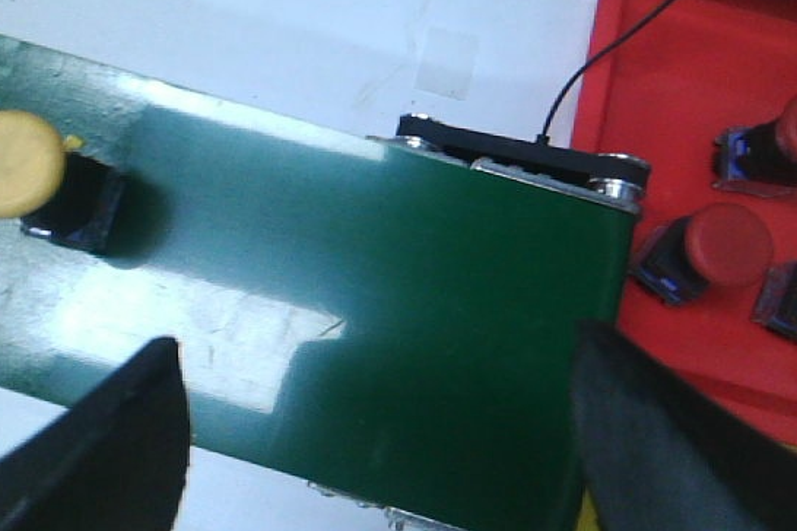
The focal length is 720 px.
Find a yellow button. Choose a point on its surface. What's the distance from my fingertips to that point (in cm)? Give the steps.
Where the fingertips would meet: at (390, 386), depth ≈ 11.7 cm
Yellow button: at (8, 155), depth ≈ 23.0 cm
Forward = object depth − fingertip depth = 23.0 − 11.7 = 11.3 cm
Right of the fingertips ≈ -11.8 cm
Down from the fingertips ≈ -4.3 cm
Distance = √(forward² + right² + down²) = √(11.3² + (-11.8)² + (-4.3)²) = 16.9 cm
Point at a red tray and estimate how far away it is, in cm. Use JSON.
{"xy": [753, 38], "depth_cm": 41.7}
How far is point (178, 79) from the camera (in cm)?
39.9
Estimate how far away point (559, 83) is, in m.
0.408
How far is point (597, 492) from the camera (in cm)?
10.4
